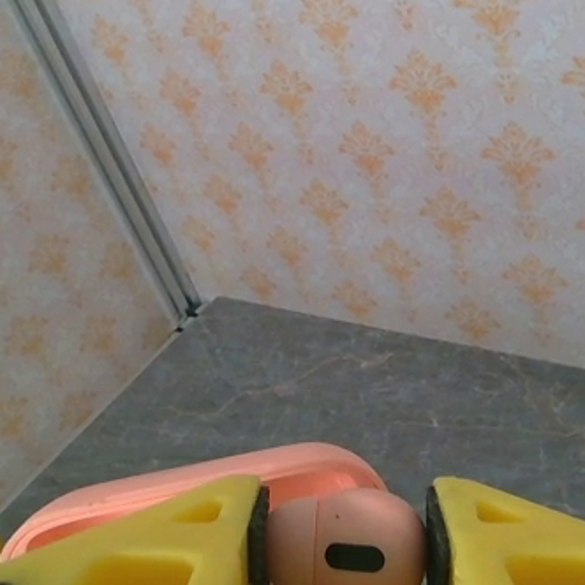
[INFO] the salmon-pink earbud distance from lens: 9 cm
